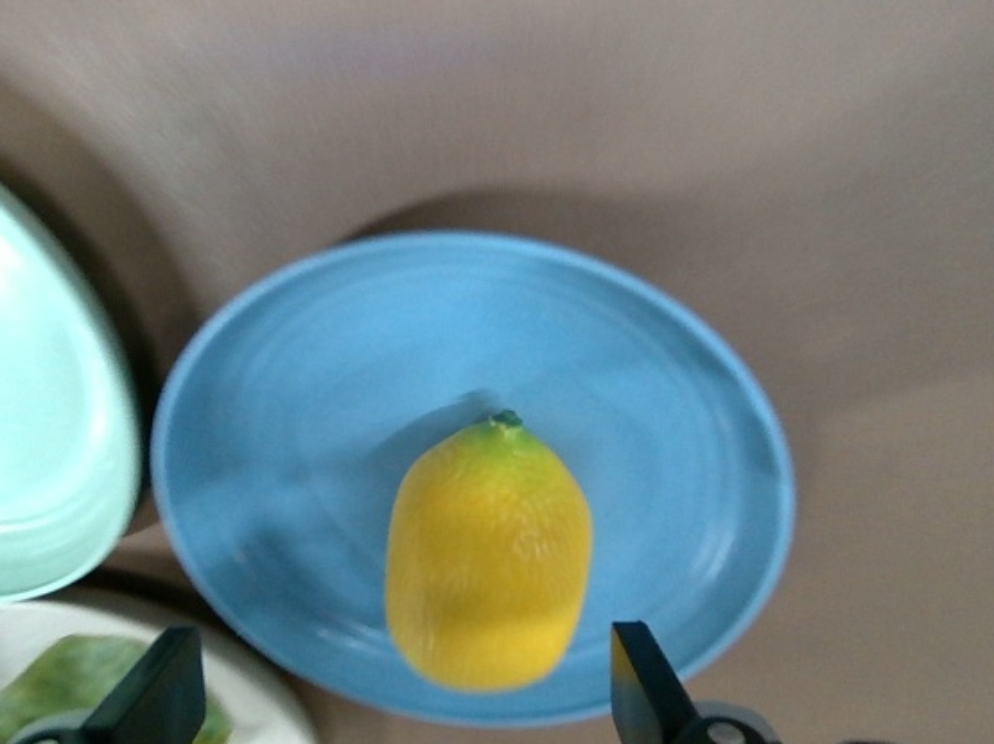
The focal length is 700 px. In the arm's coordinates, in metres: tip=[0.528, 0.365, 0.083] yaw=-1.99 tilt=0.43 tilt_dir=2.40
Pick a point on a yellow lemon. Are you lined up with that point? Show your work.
Yellow lemon: pixel (487, 549)
Spot straight below the gripper: (431, 539)
Offset right in the image ≈ 0.015 m
Offset up in the image ≈ 0.000 m
Image right, in the arm's axes = (cos(yaw), sin(yaw)) = (cos(-1.99), sin(-1.99)) = (-0.407, -0.913)
Image up, in the arm's axes = (-sin(yaw), cos(yaw)) = (0.913, -0.407)
Move = offset right × image right + offset up × image up = 0.015 × (-0.407, -0.913) + 0.000 × (0.913, -0.407) = (-0.006, -0.014) m
New position = tip + move = (0.528, 0.365) + (-0.006, -0.014) = (0.522, 0.351) m
Length of the move = √((-0.006)² + (-0.014)²) = 0.015 m
Lined up (within 0.02 m)? 0.015 < 0.02, so yes
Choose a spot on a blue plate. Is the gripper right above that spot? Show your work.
Blue plate: pixel (327, 398)
Spot straight below the gripper: (431, 539)
Offset right in the image ≈ -0.045 m
Offset up in the image ≈ 0.010 m
Image right, in the arm's axes = (cos(yaw), sin(yaw)) = (cos(-1.99), sin(-1.99)) = (-0.407, -0.913)
Image up, in the arm's axes = (-sin(yaw), cos(yaw)) = (0.913, -0.407)
Move = offset right × image right + offset up × image up = -0.045 × (-0.407, -0.913) + 0.010 × (0.913, -0.407) = (0.027, 0.037) m
New position = tip + move = (0.528, 0.365) + (0.027, 0.037) = (0.555, 0.402) m
Length of the move = √(0.027² + 0.037²) = 0.046 m
Lined up (within 0.02 m)? 0.046 ≥ 0.02, so no
